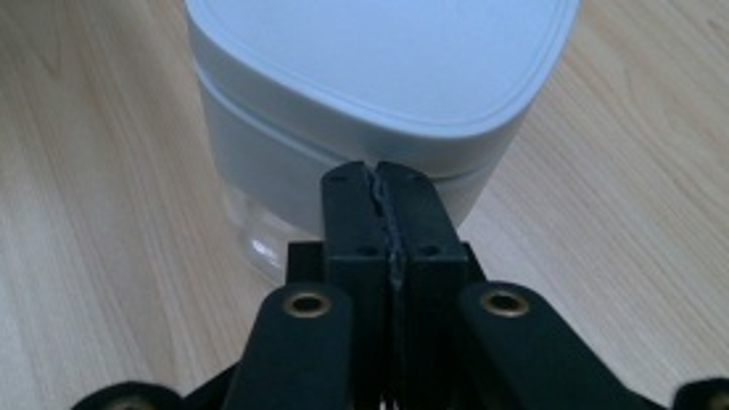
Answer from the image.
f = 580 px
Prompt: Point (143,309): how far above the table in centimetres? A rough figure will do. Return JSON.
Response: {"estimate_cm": 0}

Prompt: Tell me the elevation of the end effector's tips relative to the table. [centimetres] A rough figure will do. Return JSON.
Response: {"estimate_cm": 10}

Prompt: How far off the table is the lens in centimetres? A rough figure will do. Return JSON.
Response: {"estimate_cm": 20}

